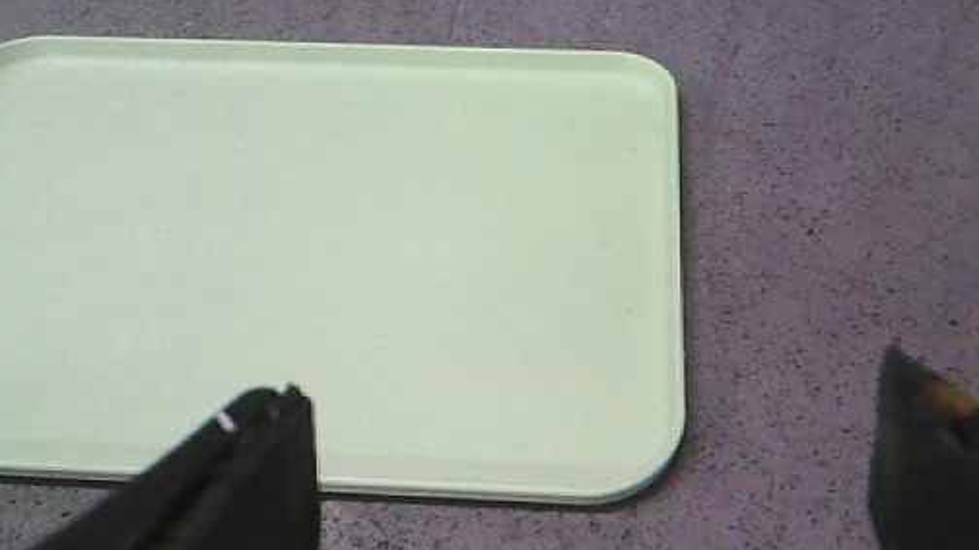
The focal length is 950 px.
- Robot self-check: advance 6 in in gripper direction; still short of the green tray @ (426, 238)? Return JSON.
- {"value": true}
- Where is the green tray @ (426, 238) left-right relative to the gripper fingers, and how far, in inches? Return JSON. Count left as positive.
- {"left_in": 2.7}
